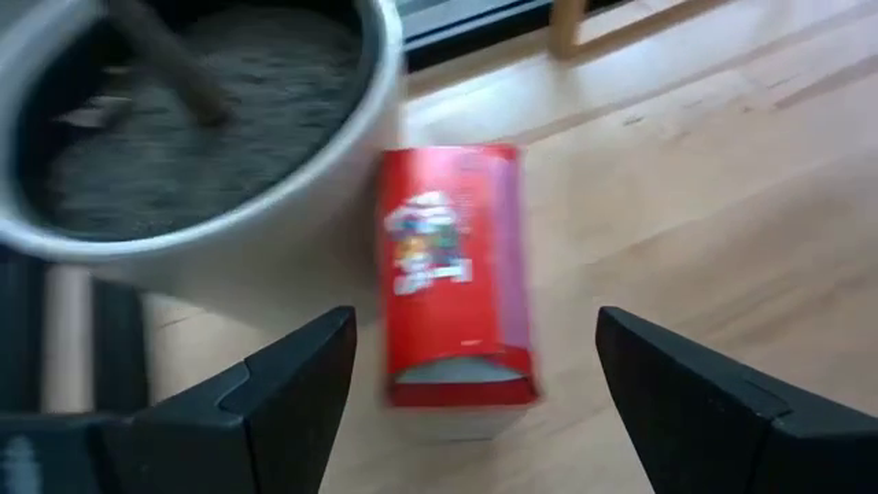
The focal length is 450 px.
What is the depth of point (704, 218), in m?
0.250
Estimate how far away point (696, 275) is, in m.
0.235
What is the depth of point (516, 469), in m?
0.199
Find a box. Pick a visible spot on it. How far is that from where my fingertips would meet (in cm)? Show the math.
Where the fingertips would meet: pixel (483, 329), depth ≈ 11.0 cm
Box: pixel (461, 382), depth ≈ 9.9 cm
Forward = object depth − fingertip depth = 9.9 − 11.0 = -1.1 cm
Right of the fingertips ≈ -0.6 cm
Down from the fingertips ≈ 1.0 cm
Distance = √(forward² + right² + down²) = √((-1.1)² + (-0.6)² + 1.0²) = 1.6 cm
